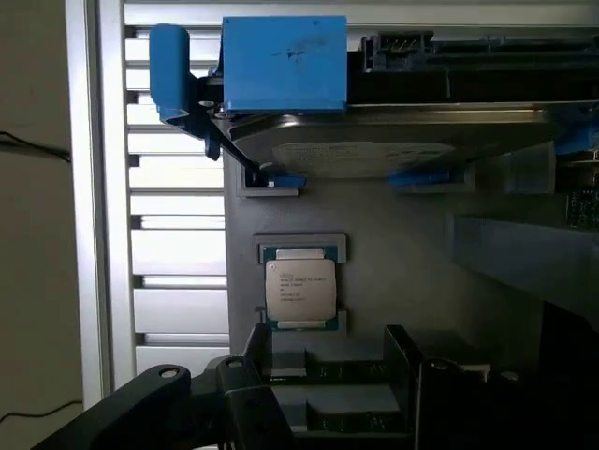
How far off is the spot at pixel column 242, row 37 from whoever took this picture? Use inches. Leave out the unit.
2.9
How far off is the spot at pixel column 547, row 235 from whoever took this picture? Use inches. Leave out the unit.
5.3
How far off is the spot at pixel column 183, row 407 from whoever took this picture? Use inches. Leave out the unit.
3.8
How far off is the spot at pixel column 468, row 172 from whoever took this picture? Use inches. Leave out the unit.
7.4
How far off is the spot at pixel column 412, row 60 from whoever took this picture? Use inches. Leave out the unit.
3.1
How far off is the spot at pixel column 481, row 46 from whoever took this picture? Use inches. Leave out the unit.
3.1
